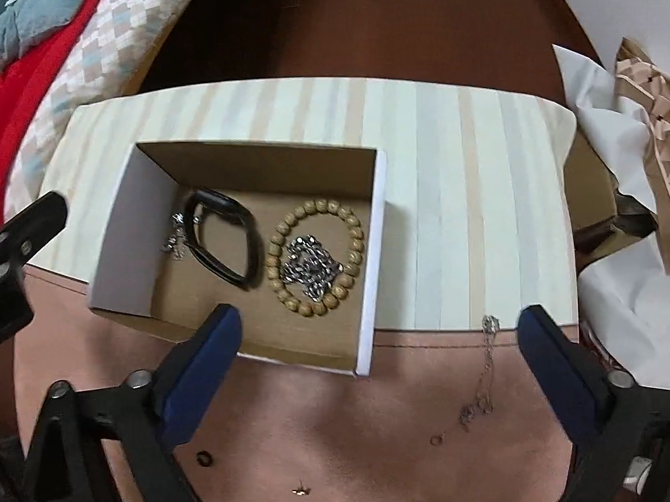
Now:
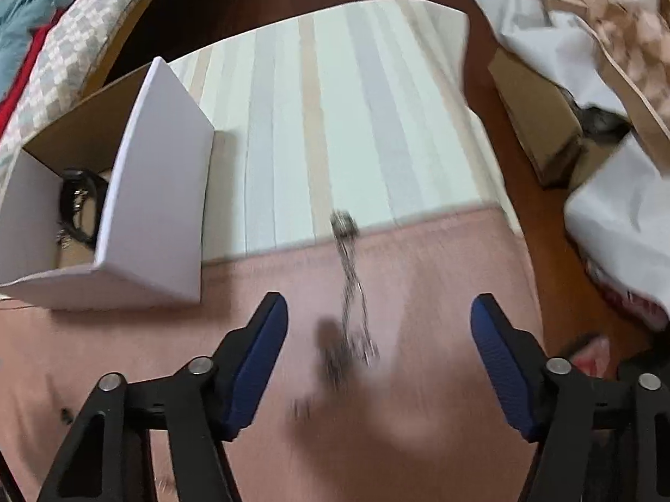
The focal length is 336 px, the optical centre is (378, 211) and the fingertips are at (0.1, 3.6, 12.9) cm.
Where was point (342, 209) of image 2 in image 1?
[492, 315]
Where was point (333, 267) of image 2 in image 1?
[478, 352]
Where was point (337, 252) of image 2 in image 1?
[482, 342]
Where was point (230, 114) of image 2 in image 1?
[398, 187]
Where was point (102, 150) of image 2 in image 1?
[232, 174]
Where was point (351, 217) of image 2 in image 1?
[498, 322]
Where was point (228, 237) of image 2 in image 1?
[399, 315]
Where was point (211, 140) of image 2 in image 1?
[383, 210]
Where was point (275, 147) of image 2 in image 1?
[443, 241]
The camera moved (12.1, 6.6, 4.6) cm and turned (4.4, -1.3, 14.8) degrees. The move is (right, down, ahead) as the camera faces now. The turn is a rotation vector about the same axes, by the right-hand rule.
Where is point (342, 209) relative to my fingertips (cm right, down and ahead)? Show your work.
In image 1: (492, 315)
Lens distortion: small
Corrected for the turn = (492, 315) rotated by (-4.4, 1.3, -14.8) degrees = (530, 310)
Shift in x = 530 - 342 = 188 px
Pixels from centre = 530 - 378 = 152 px
Depth = (focal length * move right - pixels from centre * move ahead) / shift = (336 * 12.1 - 152 * 4.6) / 188 = (4065.6 - 699.2) / 188 = 3366.4 / 188 = 17.9 cm
Right of the camera = (x - centre x) * depth / focal length = (342 - 378) * 17.9 / 336 = -1.9 cm
Down from the camera = (y - centre y) * depth / focal length = (209 - 211) * 17.9 / 336 = -0.1 cm
From the fingertips = (right, down, depth) - fingertips = (-1.9, -0.1, 17.9) - (0.1, 3.6, 12.9) = (-2.0, -3.7, 5.0) cm
Would closing now pinch that exact spot? no
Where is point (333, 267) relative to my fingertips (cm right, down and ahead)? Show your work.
In image 1: (478, 352)
Lens distortion: too large to triangulate
Estimated depth ~ 15.8 cm
Right of the camera = (x - centre x) * depth / focal length = (333 - 378) * 15.8 / 336 = -2.1 cm
Down from the camera = (y - centre y) * depth / focal length = (267 - 211) * 15.8 / 336 = 2.6 cm
From the fingertips = (right, down, depth) - fingertips = (-2.1, 2.6, 15.8) - (0.1, 3.6, 12.9) = (-2.2, -1.0, 2.9) cm
Would closing now pinch that exact spot? no
